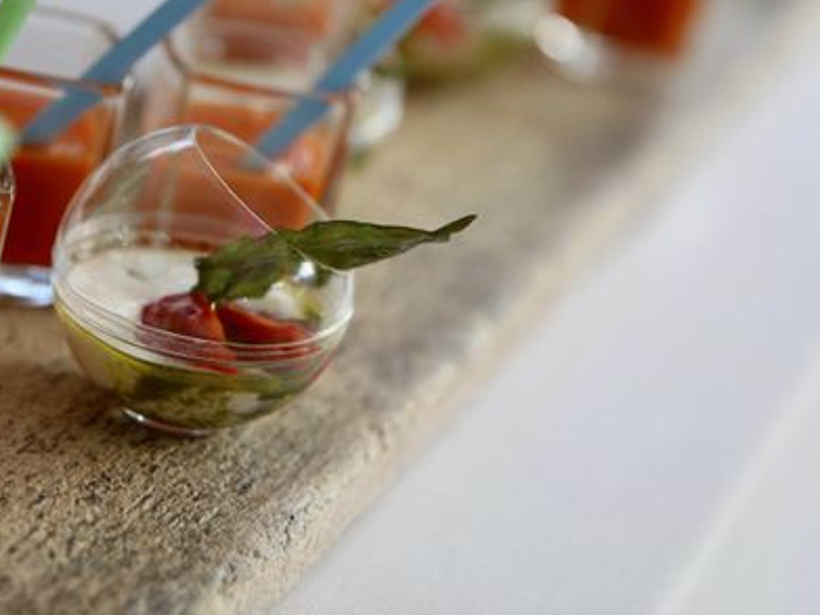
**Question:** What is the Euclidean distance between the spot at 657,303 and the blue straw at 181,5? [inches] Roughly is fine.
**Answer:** 8 inches.

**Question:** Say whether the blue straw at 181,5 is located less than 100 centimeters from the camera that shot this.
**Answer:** Yes.

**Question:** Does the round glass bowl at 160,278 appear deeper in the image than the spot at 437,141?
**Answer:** No.

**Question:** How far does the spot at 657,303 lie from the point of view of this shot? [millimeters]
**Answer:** 784 millimeters.

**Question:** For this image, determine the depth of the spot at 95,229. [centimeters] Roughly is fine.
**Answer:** 62 centimeters.

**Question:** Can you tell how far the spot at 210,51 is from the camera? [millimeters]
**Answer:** 744 millimeters.

